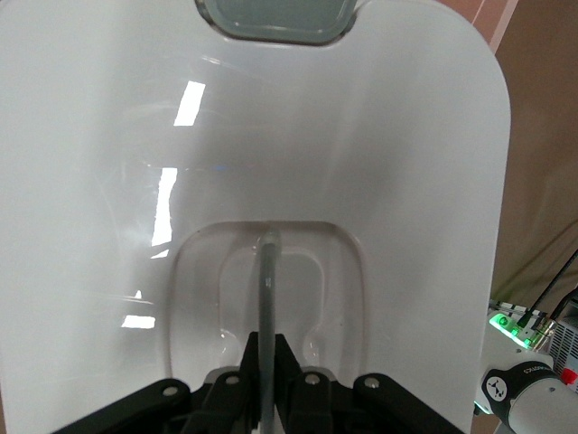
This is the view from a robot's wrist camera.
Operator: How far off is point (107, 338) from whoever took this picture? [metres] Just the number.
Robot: 0.180
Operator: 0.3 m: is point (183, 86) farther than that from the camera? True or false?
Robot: False
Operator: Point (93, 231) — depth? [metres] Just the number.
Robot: 0.170
